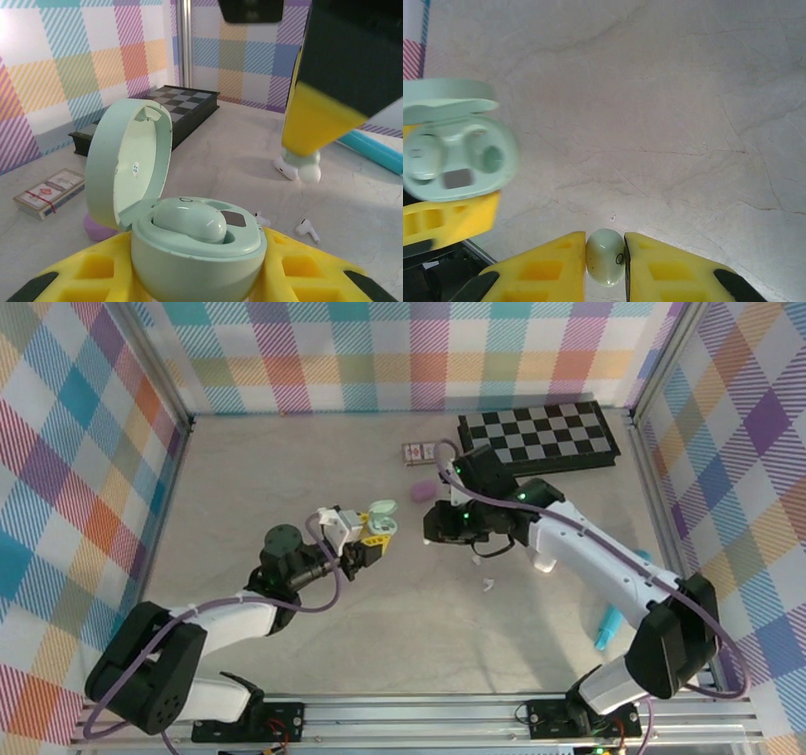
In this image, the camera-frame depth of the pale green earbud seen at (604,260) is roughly 8.8 cm.
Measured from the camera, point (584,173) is 31.9 cm away.
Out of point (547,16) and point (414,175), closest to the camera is point (414,175).
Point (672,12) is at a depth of 25.6 cm.
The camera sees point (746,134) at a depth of 22.5 cm.
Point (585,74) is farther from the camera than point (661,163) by 4.8 cm.
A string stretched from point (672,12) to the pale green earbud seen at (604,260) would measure 26.0 cm.
